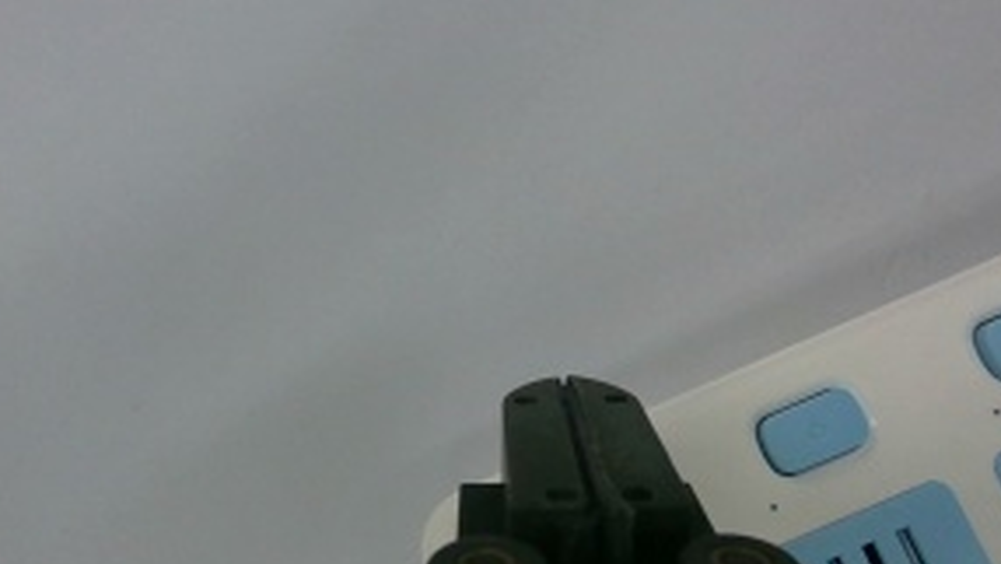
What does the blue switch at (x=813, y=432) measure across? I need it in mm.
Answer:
11
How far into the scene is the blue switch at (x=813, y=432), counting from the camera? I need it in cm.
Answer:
13.4
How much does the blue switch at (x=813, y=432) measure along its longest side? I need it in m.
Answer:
0.018
